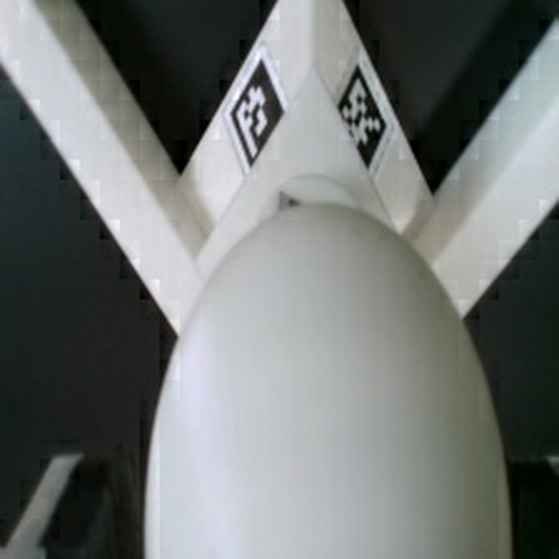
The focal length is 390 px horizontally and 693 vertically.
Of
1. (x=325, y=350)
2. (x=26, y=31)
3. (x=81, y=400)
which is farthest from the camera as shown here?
(x=81, y=400)

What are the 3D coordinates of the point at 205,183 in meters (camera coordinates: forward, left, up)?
(0.181, 0.036, 0.024)

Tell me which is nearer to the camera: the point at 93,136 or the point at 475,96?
the point at 93,136

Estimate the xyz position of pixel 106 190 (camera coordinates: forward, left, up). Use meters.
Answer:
(0.163, 0.073, 0.019)

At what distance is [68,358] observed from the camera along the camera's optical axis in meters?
0.218

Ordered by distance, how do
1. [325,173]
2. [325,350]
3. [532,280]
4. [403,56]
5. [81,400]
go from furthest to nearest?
[81,400] → [532,280] → [403,56] → [325,173] → [325,350]

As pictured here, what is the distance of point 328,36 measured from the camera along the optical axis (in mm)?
162

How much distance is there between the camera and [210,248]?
13.3 centimetres

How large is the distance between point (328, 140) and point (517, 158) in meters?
0.085

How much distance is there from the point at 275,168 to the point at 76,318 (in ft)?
0.467

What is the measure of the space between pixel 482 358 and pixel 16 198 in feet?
0.804

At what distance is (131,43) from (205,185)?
49mm

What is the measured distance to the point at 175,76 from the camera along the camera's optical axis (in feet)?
0.598

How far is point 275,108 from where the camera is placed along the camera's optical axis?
16.4 cm

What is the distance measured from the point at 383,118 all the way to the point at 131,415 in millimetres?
163

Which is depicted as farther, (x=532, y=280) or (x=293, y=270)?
(x=532, y=280)

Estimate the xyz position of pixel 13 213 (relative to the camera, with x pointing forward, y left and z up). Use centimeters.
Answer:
(20.0, 13.6, 1.8)

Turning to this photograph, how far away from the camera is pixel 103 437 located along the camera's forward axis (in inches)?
9.01

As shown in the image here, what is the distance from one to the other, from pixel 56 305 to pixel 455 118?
0.685 feet

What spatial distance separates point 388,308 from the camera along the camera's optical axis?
0.197ft

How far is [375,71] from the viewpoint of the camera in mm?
179

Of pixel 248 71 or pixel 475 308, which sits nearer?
pixel 248 71

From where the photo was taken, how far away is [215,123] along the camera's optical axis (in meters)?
0.178
